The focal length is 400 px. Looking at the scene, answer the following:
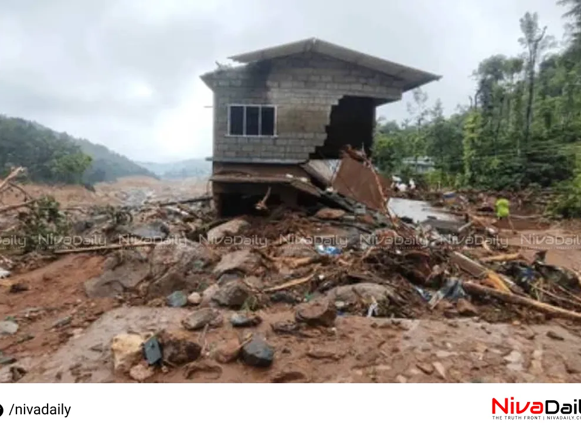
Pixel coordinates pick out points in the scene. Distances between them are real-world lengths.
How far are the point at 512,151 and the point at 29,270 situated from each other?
19586 mm

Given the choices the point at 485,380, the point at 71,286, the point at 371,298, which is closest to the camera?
the point at 485,380

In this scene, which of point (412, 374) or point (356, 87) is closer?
point (412, 374)

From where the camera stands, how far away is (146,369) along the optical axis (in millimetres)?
3343

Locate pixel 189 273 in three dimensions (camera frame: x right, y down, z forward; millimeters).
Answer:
(-1535, 840, 6052)

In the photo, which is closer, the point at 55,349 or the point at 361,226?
the point at 55,349

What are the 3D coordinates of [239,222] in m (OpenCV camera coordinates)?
(-1.17, 0.09, 9.16)

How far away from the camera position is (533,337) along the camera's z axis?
13.8 ft

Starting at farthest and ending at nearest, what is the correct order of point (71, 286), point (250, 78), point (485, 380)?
point (250, 78), point (71, 286), point (485, 380)

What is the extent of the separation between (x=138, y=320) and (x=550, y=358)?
4195 mm

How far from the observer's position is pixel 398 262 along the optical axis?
595 centimetres

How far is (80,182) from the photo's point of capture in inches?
1080

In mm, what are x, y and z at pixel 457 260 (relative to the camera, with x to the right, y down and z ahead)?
(2522, 640, 6264)

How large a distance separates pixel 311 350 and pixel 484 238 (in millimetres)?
6741

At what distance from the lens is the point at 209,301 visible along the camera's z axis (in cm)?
498

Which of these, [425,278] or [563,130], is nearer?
[425,278]

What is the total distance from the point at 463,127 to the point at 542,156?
13.2 ft

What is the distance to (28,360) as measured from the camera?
389cm

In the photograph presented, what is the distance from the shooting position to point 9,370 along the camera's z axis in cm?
369

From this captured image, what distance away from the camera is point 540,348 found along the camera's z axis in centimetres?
396

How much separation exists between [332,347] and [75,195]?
79.3 ft

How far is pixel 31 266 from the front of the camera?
7318 mm

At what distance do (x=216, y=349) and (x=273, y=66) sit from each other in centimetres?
876
